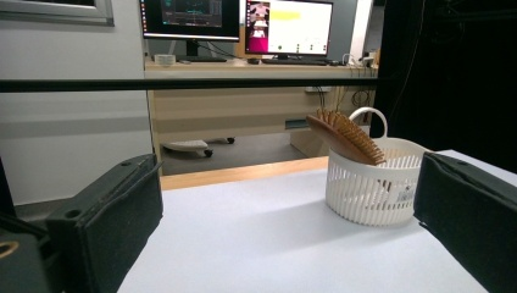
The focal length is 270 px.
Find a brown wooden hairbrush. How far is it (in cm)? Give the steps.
Position in the image: (339, 132)
Opposite edges: (334, 151), (357, 126)
Span in the image = √((357 − 334)² + (151 − 126)²) = 34 px
Real span ≈ 4.6 cm
Depth = focal length × real span ÷ span in the image = 270 × 4.6 ÷ 34 = 36.5 cm
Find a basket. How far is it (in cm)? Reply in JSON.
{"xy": [368, 191], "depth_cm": 37.0}
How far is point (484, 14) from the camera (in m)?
1.189
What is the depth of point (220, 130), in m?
1.583
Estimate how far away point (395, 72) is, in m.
1.464
